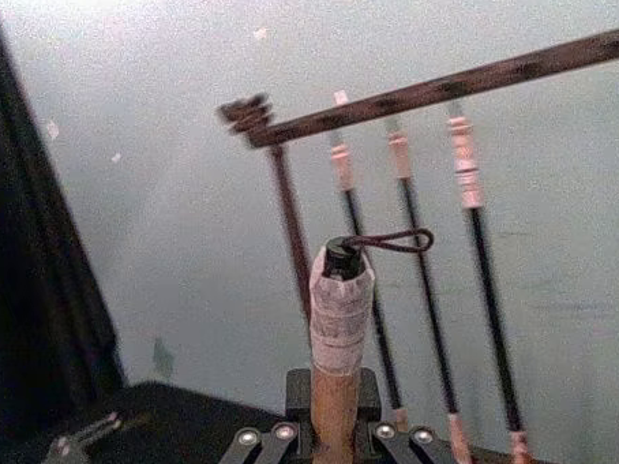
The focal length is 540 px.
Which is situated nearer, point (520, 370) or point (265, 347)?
point (520, 370)

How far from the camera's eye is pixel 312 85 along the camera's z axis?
0.508 m

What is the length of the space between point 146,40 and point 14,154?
1.307 feet

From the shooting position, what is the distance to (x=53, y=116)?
0.883 metres

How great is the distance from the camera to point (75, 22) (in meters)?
0.753

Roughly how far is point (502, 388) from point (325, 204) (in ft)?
0.903

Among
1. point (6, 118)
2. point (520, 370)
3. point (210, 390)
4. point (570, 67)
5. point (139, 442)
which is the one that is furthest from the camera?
point (6, 118)

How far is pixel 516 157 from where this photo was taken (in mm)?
401

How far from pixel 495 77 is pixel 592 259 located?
0.185m

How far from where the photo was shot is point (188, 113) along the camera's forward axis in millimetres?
647

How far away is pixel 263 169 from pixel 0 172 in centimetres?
56.3

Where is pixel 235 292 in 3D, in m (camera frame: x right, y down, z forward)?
(-0.095, 0.078, 0.693)

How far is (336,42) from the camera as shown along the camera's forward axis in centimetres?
47.7

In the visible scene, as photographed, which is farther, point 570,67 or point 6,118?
point 6,118

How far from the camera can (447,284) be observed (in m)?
0.475

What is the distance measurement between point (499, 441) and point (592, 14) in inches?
14.19

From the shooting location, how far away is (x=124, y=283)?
89.0 centimetres

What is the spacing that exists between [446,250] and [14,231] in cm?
76.6

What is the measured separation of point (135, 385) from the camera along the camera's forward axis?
0.916 metres

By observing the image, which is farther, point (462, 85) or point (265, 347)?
point (265, 347)

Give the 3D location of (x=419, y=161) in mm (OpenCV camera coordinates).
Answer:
(94, -60, 456)

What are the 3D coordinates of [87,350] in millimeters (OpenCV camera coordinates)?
(-389, 207, 944)

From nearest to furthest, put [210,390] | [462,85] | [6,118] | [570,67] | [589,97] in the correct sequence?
1. [570,67]
2. [462,85]
3. [589,97]
4. [210,390]
5. [6,118]
